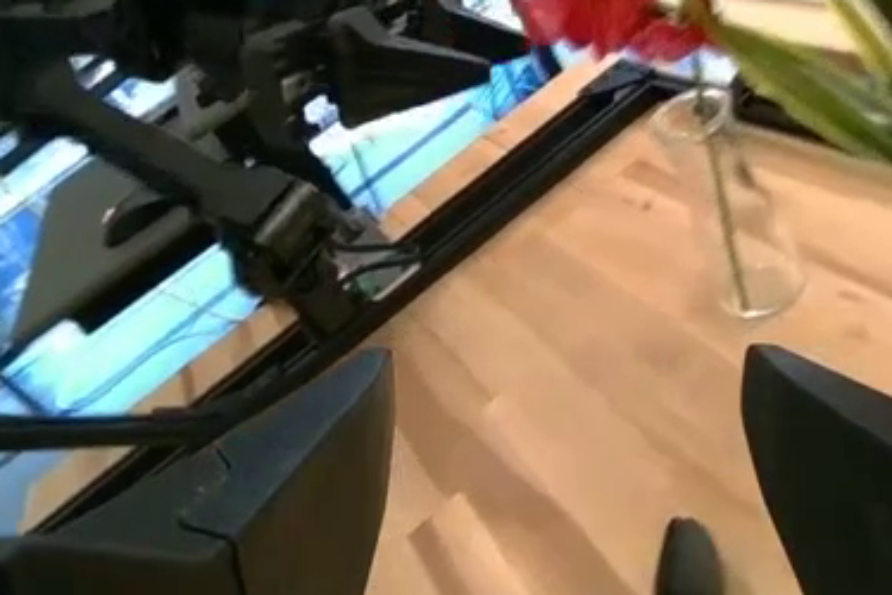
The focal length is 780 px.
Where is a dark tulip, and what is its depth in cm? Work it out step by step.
Pixel: (691, 570)
Endpoints: (657, 572), (721, 572)
Size in pixels = 721 − 657 = 64 px
Real size ≈ 2.9 cm
Distance from the camera = focal length × real size ÷ size in pixels = 780 × 2.9 ÷ 64 = 35.3 cm
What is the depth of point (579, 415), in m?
0.50
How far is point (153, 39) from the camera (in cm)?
46.6
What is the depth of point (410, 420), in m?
0.58
